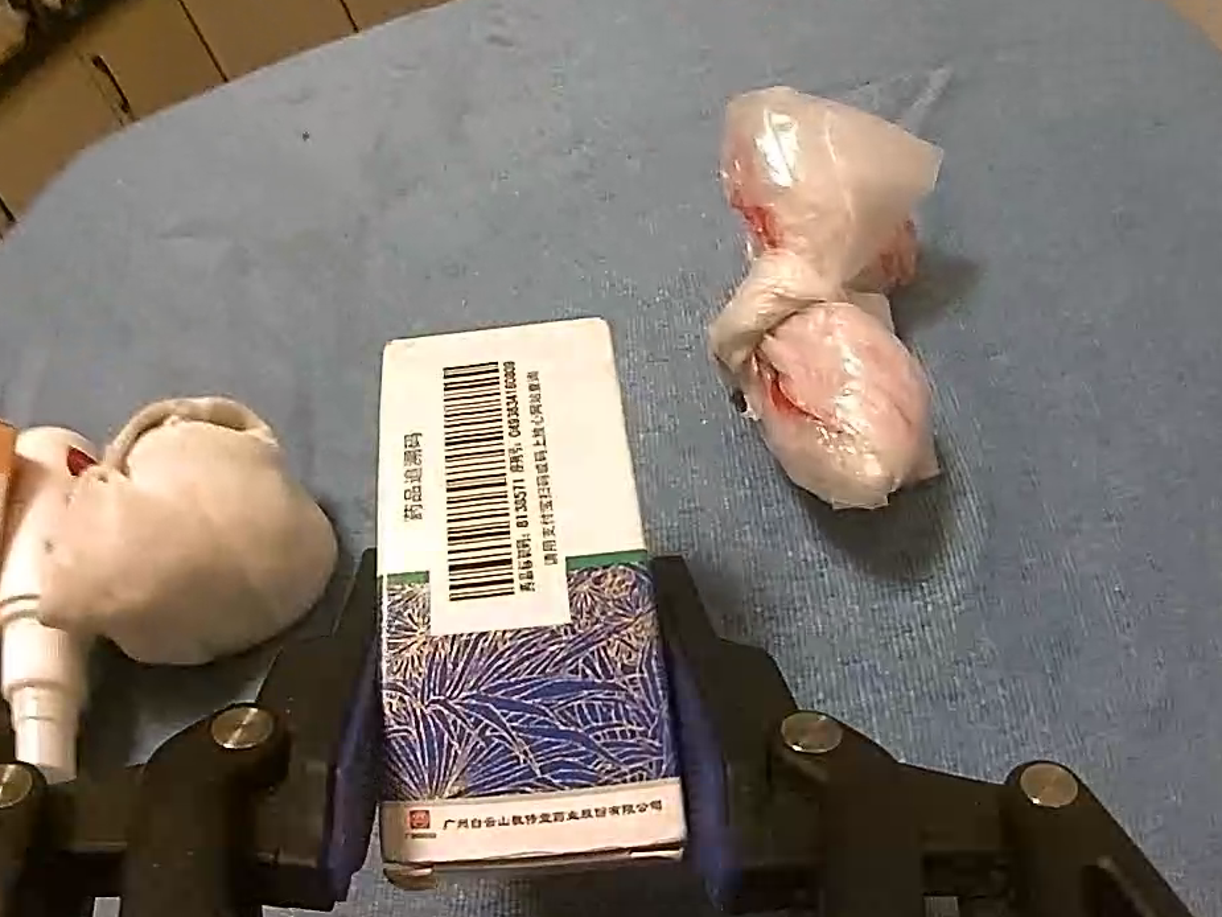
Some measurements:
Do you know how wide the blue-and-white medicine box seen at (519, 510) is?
The true width of the blue-and-white medicine box seen at (519, 510) is 3.4 centimetres.
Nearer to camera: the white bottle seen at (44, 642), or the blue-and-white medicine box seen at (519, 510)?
In the depth comparison of the white bottle seen at (44, 642) and the blue-and-white medicine box seen at (519, 510), the closer one is the blue-and-white medicine box.
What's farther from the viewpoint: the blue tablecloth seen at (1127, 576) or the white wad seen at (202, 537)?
Of the blue tablecloth seen at (1127, 576) and the white wad seen at (202, 537), the one farther from the camera is the white wad.
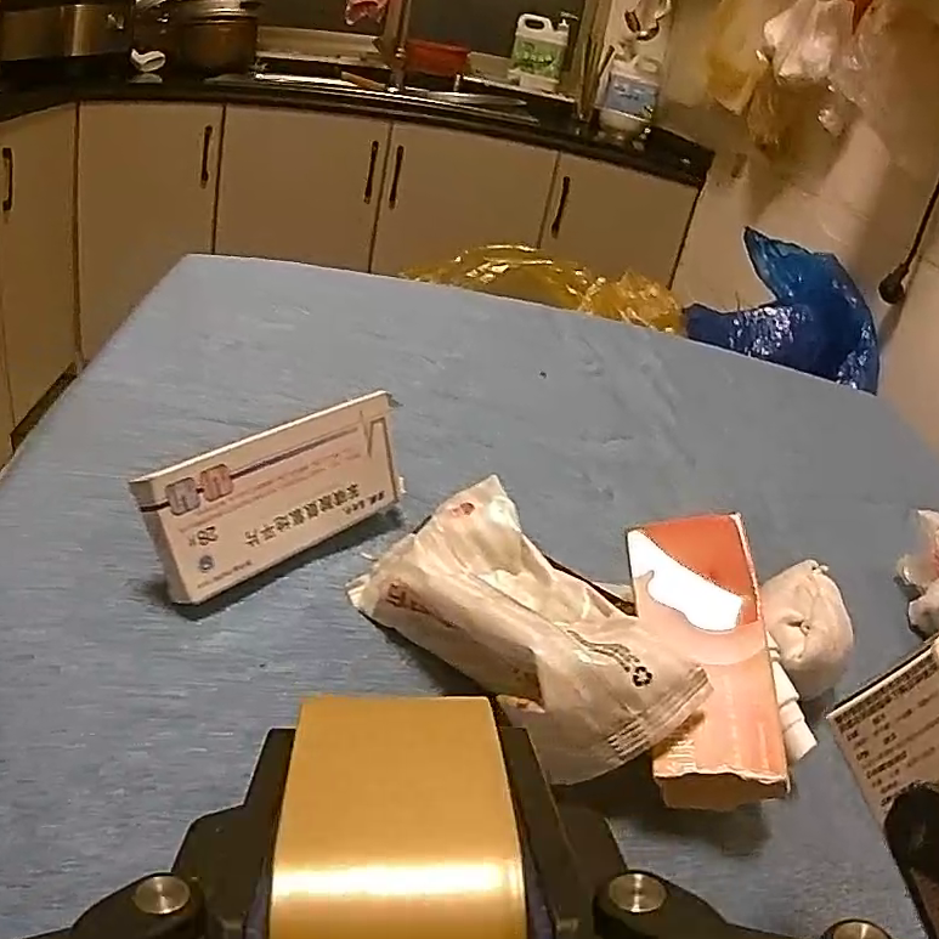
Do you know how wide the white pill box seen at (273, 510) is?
The true width of the white pill box seen at (273, 510) is 5.2 centimetres.
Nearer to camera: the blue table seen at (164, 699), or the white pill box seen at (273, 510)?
In the depth comparison of the blue table seen at (164, 699) and the white pill box seen at (273, 510), the closer one is the blue table.
